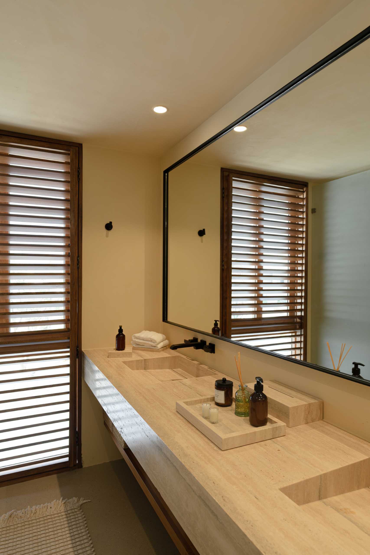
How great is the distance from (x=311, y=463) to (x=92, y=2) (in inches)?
70.5

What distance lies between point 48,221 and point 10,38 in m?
1.28

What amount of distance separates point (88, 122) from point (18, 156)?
578mm

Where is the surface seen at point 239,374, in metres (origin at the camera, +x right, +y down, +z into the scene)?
(0.23, 0.41, 1.52)

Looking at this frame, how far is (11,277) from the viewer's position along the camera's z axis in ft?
8.20

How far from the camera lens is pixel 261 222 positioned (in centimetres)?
183

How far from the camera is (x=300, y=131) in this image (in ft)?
5.18

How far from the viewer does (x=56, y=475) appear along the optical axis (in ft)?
8.69

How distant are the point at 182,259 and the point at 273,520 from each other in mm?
1948

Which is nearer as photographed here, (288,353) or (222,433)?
(222,433)

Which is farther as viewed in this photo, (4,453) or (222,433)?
(4,453)

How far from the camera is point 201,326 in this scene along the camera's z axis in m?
2.39

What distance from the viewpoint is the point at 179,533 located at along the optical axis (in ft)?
4.34

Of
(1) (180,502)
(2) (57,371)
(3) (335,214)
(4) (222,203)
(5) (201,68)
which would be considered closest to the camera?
(1) (180,502)

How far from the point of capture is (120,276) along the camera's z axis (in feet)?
9.57

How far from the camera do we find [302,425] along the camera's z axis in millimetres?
1465

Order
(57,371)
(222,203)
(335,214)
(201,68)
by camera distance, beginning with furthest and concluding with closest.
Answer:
(57,371) → (222,203) → (201,68) → (335,214)

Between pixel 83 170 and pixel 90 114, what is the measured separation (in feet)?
1.89

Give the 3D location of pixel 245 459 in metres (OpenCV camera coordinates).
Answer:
(0.20, 0.61, 1.19)

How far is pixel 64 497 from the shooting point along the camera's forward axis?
2.39 meters

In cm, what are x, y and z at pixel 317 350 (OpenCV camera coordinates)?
(55, 30, 149)

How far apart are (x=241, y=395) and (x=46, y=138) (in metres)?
2.26

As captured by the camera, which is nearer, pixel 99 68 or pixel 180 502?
pixel 180 502
